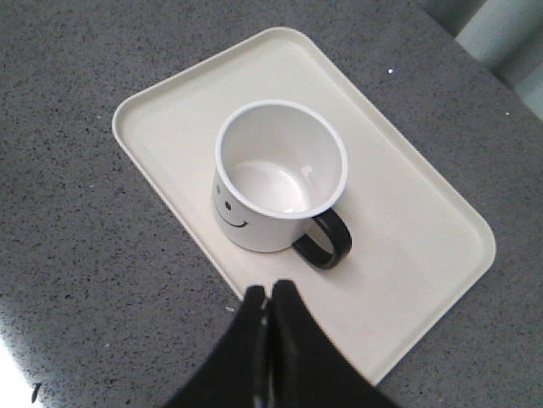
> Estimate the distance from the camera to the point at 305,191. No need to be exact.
The point at 305,191 sits about 40 centimeters away.
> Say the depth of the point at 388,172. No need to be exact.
Approximately 44 centimeters.
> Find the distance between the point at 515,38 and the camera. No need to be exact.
I'd estimate 50 centimeters.
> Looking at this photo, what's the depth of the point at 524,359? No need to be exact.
I'd say 39 centimeters.
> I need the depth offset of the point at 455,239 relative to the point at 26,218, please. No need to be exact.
by 6 centimeters
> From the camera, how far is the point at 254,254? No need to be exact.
The depth is 38 centimeters.
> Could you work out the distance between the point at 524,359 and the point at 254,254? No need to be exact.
About 24 centimeters, straight-line.
